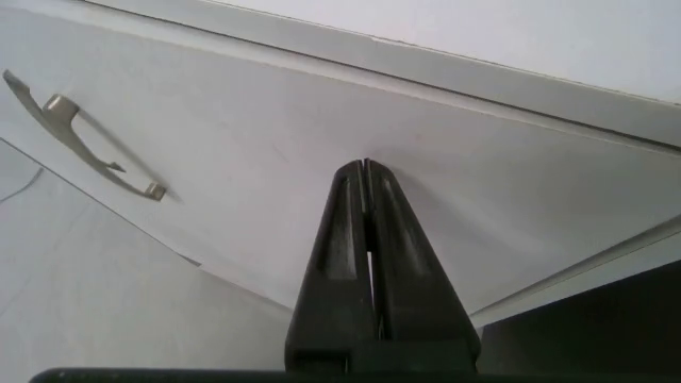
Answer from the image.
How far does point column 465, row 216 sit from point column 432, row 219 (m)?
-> 0.017 metres
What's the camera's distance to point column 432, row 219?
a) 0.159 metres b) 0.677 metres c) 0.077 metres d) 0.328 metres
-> a
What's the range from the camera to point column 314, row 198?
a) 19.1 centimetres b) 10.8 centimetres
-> a
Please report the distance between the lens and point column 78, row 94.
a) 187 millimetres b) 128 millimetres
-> a
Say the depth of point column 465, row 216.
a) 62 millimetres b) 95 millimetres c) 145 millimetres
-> c
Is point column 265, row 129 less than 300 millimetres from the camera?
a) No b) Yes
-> b
